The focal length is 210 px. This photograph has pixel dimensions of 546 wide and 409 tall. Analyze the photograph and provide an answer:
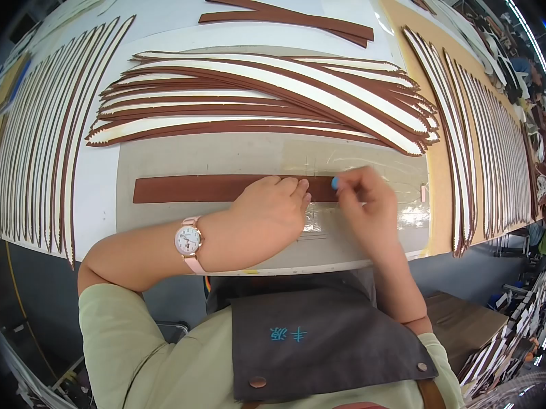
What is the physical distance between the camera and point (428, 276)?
3.739 feet

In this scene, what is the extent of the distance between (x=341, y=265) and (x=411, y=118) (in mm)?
273

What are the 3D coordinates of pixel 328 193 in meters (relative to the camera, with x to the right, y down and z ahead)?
(0.079, -0.016, 0.296)

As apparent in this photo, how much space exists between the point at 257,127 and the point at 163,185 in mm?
155

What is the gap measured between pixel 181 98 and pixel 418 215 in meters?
0.431

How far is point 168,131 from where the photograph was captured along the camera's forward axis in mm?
267

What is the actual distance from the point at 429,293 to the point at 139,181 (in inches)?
72.33

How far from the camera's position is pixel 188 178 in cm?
27.3

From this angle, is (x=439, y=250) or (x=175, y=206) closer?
(x=175, y=206)

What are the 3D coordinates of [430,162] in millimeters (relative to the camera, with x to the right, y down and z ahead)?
(309, -87, 324)

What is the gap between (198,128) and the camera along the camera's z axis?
0.274m

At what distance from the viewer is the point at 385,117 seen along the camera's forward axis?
0.275 m

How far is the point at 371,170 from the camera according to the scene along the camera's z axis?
8.34 inches

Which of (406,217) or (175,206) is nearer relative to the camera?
(175,206)

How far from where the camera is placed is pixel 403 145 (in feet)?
0.990

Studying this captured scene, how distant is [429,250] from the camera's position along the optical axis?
1.058 feet

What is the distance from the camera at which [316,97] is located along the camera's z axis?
0.260m

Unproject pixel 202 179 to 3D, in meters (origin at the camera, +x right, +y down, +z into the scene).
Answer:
(-0.096, -0.034, 0.275)

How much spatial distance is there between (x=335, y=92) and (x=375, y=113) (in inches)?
2.80

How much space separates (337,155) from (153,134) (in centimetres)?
27.7
